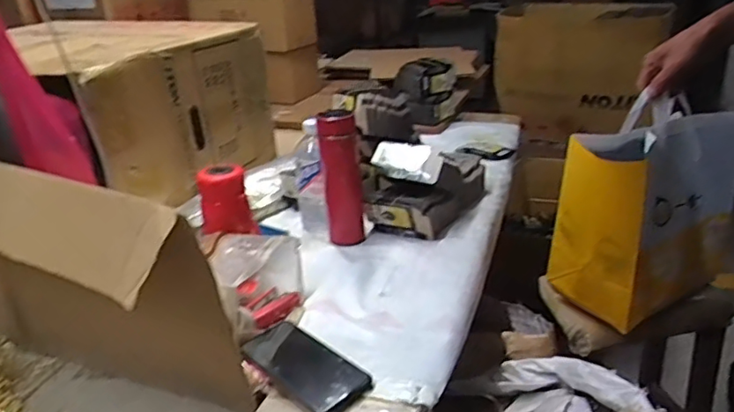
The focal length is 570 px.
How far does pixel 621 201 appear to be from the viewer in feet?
2.974

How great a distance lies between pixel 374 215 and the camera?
1009mm

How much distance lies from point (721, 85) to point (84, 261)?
110.9 centimetres

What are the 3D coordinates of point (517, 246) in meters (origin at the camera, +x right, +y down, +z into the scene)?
(0.361, 0.098, 1.354)

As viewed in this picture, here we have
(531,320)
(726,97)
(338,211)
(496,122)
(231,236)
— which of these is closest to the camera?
(231,236)

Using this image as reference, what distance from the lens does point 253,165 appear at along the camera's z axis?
130.4 centimetres

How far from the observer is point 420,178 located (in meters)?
1.016

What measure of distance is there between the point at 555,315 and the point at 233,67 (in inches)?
33.13

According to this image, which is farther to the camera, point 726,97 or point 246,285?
point 726,97

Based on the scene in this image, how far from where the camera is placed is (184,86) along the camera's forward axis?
1.069 metres

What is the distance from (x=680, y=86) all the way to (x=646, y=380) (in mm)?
743

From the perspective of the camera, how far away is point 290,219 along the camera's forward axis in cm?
108.2

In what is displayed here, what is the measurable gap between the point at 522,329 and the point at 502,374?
113 millimetres

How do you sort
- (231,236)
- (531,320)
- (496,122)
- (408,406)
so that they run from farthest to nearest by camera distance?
(496,122) > (531,320) > (231,236) > (408,406)

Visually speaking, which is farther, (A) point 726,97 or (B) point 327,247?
(A) point 726,97

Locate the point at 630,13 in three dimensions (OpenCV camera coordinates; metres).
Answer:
(1.018, -0.744, 2.178)

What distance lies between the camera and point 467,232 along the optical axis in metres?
1.003

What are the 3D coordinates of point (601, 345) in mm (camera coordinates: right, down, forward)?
(442, 263, 1051)

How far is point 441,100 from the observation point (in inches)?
61.59

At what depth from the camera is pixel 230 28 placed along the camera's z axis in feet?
3.953

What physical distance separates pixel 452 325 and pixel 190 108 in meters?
0.658

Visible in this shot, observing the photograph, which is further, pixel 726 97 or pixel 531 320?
pixel 726 97

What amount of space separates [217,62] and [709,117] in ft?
3.031
